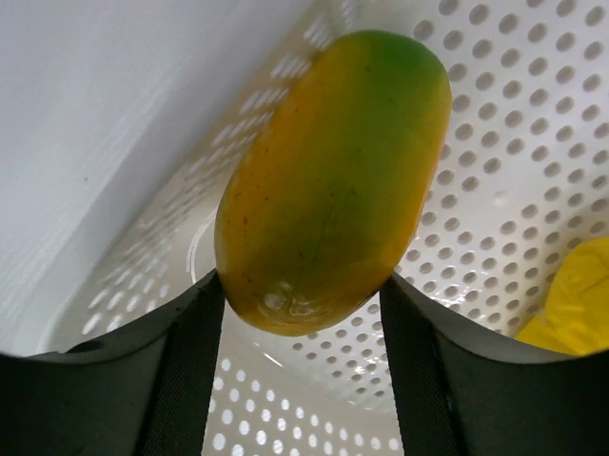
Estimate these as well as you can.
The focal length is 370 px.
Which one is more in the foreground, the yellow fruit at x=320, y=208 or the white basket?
I'd say the yellow fruit.
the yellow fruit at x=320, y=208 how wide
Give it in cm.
Something like 6.1 cm.
